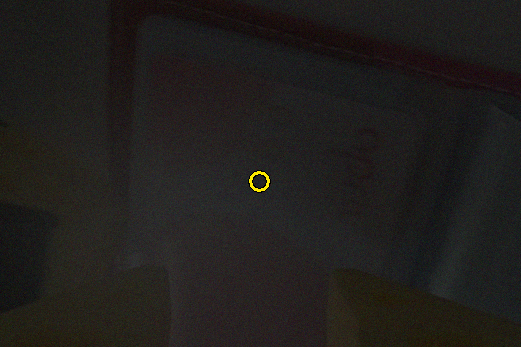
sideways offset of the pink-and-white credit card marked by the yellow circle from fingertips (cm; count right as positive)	+0.2
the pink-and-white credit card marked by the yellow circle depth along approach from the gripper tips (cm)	2.5
